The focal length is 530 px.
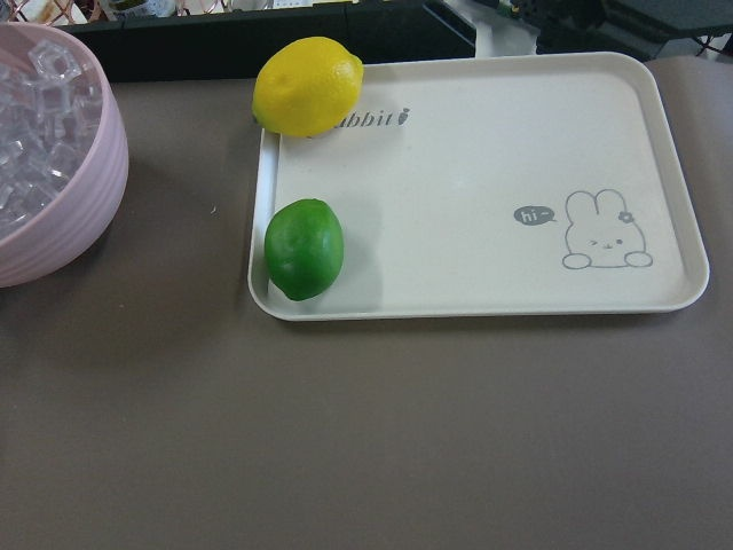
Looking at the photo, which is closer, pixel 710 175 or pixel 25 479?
pixel 25 479

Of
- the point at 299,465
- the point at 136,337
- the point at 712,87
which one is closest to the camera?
the point at 299,465

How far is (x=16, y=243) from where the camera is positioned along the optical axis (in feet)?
1.00

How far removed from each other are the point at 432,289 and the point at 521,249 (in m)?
0.07

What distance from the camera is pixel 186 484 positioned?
1.094ft

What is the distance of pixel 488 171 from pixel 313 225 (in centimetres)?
14.7

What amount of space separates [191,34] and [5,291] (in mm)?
249

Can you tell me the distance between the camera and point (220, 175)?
1.396 ft

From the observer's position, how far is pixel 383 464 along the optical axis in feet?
1.08

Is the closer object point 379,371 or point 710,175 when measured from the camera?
point 379,371

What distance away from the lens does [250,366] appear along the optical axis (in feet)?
1.18

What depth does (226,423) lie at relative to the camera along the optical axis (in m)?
0.35

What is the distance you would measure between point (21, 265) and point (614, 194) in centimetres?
40.1

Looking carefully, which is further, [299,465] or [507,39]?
[507,39]

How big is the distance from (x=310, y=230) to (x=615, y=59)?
0.29 metres

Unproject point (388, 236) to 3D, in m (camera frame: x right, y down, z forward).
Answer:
(0.016, -0.030, 0.389)

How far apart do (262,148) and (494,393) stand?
0.25m

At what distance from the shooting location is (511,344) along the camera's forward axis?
351 mm

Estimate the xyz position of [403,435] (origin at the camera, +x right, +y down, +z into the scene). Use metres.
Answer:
(0.023, 0.099, 0.333)

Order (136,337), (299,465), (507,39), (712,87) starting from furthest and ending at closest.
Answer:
(507,39) > (712,87) > (136,337) > (299,465)

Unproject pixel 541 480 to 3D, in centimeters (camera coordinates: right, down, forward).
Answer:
(10.3, 12.0, 31.6)

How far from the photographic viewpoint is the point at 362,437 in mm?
336

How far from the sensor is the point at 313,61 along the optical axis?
38.6 cm
